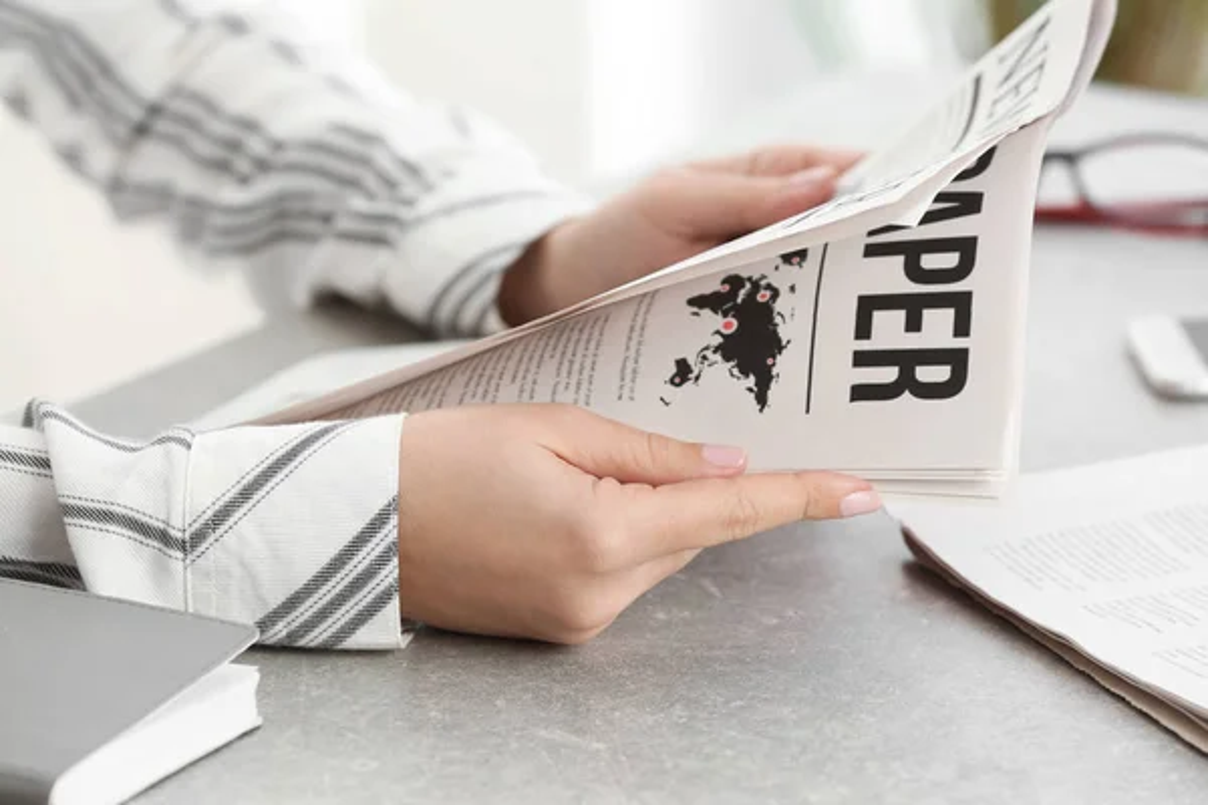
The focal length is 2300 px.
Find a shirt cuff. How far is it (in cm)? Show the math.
Position in the image: (242, 526)
Edge pixels: (57, 486), (395, 554)
Apparent size = sqrt((395 - 57)^2 + (554 - 486)^2) = 345 px
Physical size ≈ 11.5 cm
Distance from the camera = focal length * physical size / apparent size = 2300 * 11.5 / 345 = 76.7 cm
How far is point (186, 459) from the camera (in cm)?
76.9
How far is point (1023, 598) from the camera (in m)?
0.785
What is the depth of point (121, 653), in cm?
69.1
